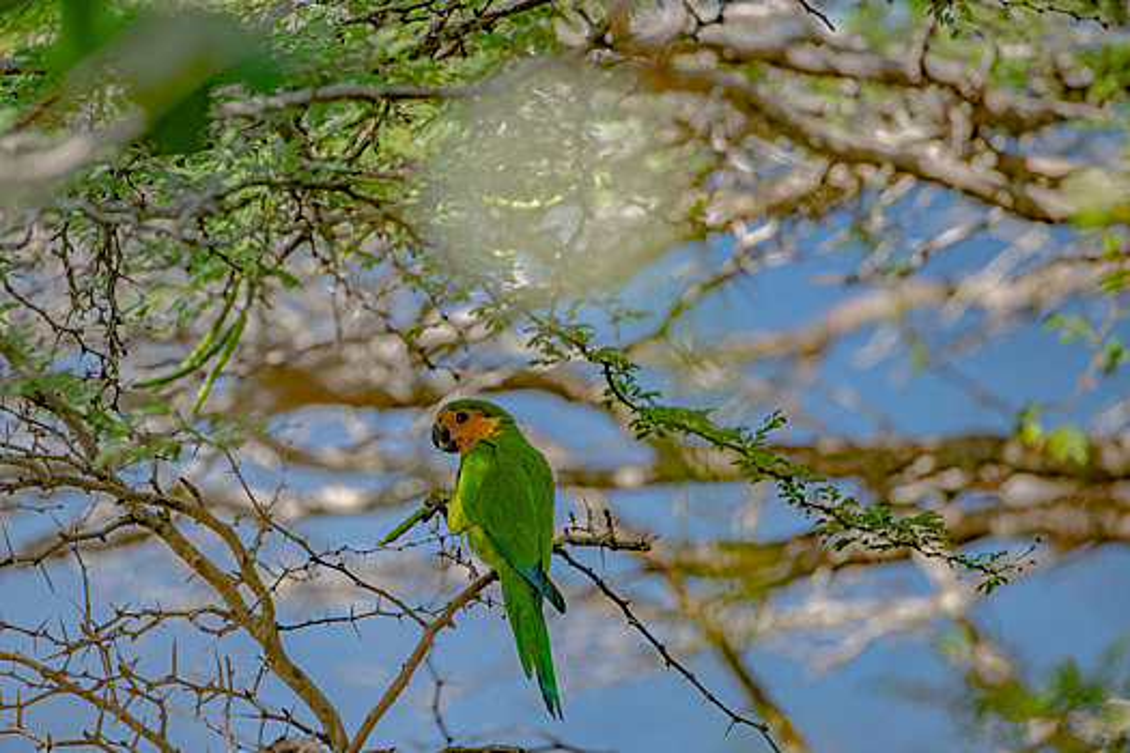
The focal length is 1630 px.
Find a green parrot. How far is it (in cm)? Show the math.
Position in the image: (506, 521)
Edges: (472, 401), (560, 717)
Apparent size = sqrt((560 - 472)^2 + (717 - 401)^2) = 328 px
Actual size: about 23.5 cm
Distance = focal length * actual size / apparent size = 1630 * 23.5 / 328 = 116.8 cm
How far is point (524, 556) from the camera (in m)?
1.132
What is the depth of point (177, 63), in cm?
60.6
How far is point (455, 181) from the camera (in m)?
1.081
